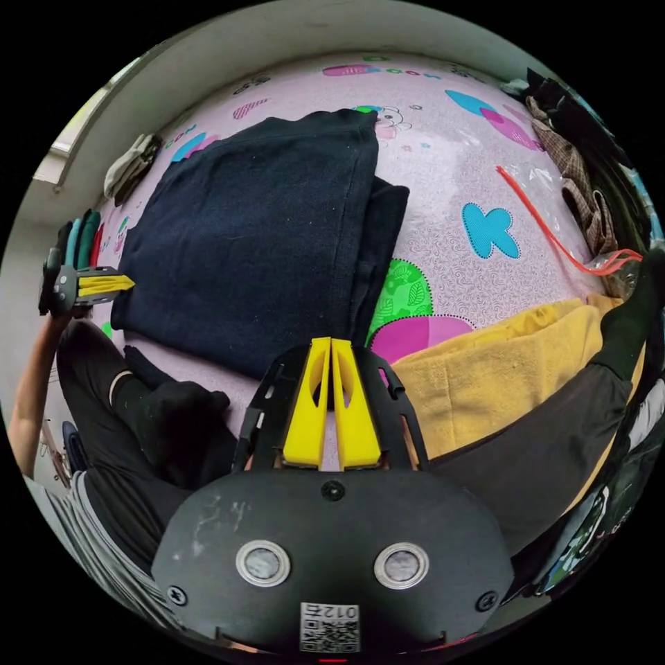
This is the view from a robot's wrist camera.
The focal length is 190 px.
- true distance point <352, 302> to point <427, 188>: 19.9 centimetres
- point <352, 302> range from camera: 20.8 centimetres
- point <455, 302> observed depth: 20.6 centimetres
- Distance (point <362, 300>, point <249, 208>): 22.1 centimetres
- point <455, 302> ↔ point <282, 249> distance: 22.0 centimetres
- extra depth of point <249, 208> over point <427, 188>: 3.2 centimetres
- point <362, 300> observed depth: 20.3 centimetres
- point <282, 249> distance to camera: 22.2 centimetres
